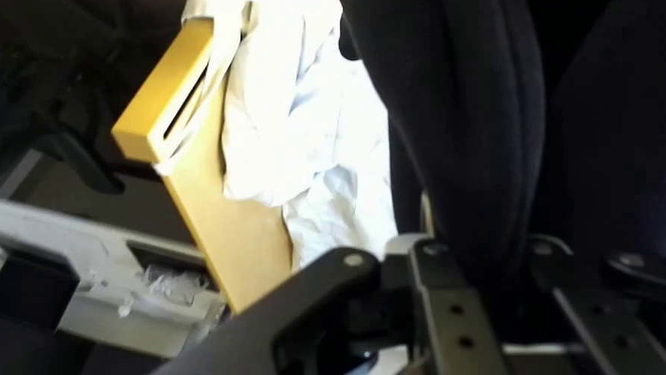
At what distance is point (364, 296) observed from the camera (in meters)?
0.12

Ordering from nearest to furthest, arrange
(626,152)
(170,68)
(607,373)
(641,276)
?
(607,373) < (641,276) < (626,152) < (170,68)

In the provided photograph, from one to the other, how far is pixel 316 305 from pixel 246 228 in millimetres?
1019

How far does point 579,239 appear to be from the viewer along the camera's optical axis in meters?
0.15

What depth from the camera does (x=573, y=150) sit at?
0.15 meters

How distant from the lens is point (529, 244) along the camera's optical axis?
0.440 ft

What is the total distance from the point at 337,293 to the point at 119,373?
5.919 feet

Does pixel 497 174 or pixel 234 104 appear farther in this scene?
pixel 234 104

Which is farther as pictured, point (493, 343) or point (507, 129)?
point (507, 129)

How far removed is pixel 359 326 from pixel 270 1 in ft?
2.24

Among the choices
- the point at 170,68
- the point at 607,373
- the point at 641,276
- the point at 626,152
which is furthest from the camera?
the point at 170,68

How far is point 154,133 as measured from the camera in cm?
83.7

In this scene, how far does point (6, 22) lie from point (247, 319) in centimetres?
276.9

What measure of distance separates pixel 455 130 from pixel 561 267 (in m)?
0.04

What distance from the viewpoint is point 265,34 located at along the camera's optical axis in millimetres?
943

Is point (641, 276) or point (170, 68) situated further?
point (170, 68)

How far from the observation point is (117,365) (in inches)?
67.85

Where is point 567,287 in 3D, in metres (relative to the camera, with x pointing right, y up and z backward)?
(0.046, -0.020, -0.107)

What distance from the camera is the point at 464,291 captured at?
10.5 centimetres

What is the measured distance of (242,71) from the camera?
0.95 meters

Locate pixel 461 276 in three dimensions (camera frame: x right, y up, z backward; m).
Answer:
(0.028, -0.019, -0.117)

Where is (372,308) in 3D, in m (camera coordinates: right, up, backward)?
(0.009, -0.026, -0.120)
